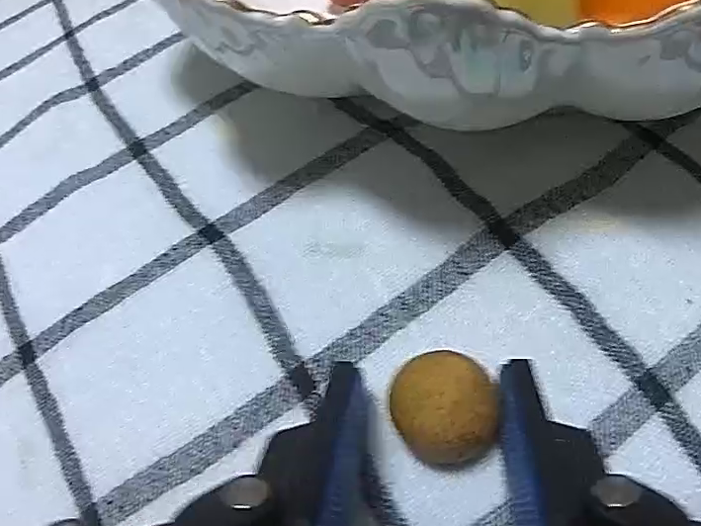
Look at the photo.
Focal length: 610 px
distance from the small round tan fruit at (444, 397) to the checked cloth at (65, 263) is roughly 0.120 m
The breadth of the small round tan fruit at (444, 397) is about 0.020 m.
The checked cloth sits 0.155 m from the camera.
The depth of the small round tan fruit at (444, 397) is 0.110 m.
